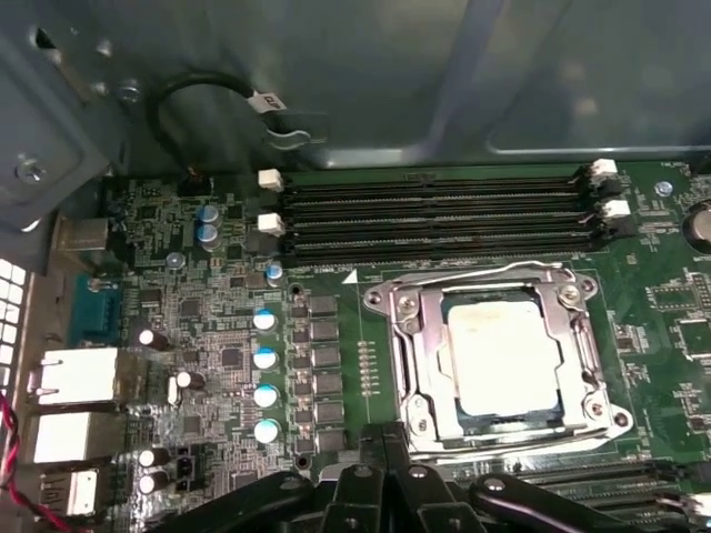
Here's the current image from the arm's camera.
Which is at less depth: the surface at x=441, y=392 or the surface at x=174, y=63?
It looks like the surface at x=174, y=63 is nearer.
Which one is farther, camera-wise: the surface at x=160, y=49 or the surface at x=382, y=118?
The more distant is the surface at x=382, y=118.
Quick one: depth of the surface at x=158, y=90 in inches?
That's 5.6 inches.
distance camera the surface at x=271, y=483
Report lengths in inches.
It's 4.0 inches away.
